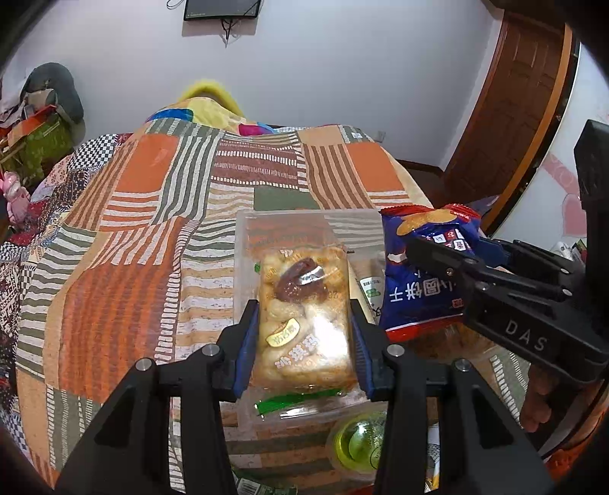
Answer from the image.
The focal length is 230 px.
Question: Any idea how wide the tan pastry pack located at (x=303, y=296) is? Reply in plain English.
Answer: Edge to edge, the tan pastry pack located at (x=303, y=296) spans 4.1 cm.

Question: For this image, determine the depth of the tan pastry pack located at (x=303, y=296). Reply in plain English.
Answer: From where the picture was taken, the tan pastry pack located at (x=303, y=296) is about 10.8 cm away.

